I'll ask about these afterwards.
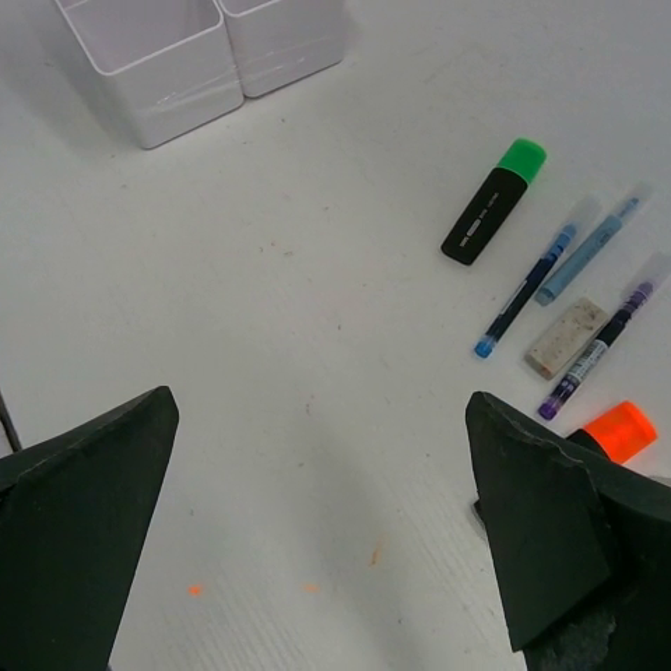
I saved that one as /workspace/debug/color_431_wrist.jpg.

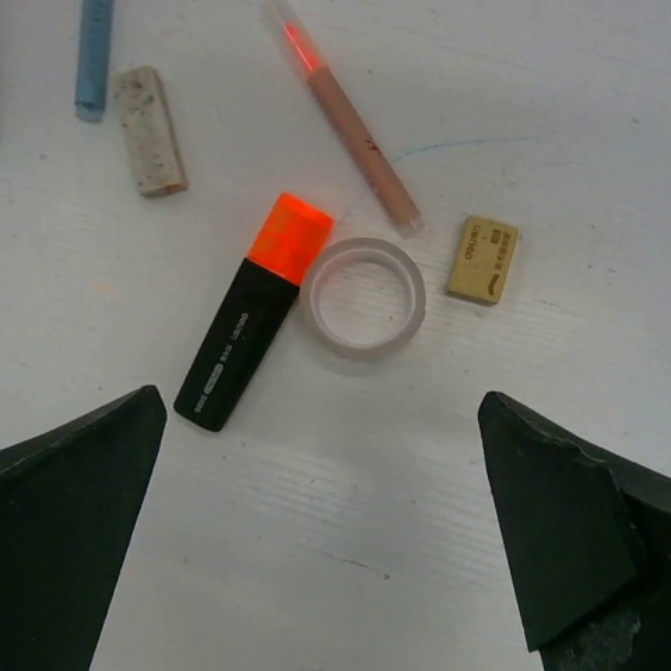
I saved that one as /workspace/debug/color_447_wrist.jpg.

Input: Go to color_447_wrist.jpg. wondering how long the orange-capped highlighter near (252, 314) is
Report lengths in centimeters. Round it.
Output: Roughly 10 centimeters
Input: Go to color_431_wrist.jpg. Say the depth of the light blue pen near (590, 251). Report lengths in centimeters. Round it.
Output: Roughly 35 centimeters
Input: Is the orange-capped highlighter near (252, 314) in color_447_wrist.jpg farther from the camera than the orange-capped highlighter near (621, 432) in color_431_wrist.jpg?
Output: No
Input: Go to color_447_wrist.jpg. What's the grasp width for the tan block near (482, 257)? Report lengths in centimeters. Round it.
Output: Roughly 2 centimeters
